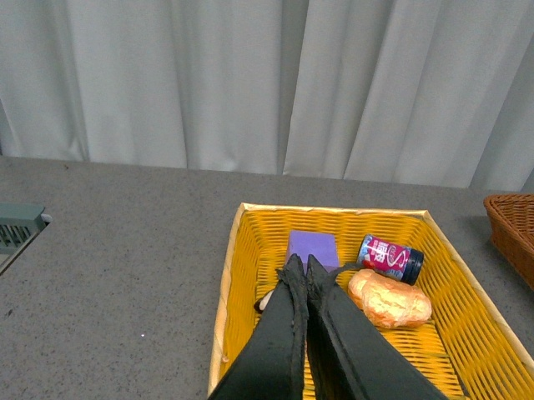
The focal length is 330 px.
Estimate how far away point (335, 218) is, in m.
0.491
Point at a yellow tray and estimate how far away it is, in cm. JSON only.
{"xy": [227, 292], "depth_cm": 34.4}
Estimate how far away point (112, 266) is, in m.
0.456
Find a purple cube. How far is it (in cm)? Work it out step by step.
Pixel: (312, 247)
Edge pixels: (287, 250), (336, 250)
Span in pixels = 336 - 287 = 49 px
Physical span ~ 6.1 cm
Distance = focal length * physical span / span in pixels = 330 * 6.1 / 49 = 41.1 cm
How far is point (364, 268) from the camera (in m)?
0.454
